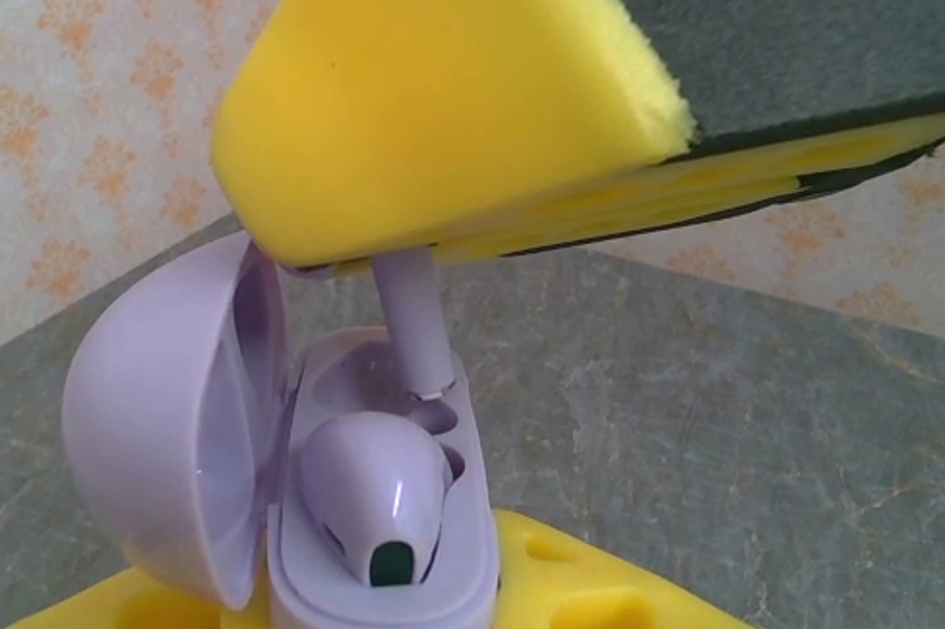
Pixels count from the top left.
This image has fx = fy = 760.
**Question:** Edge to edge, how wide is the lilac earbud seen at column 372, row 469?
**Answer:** 1.4 centimeters

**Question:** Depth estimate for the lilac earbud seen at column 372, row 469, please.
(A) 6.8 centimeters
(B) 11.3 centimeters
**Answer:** A

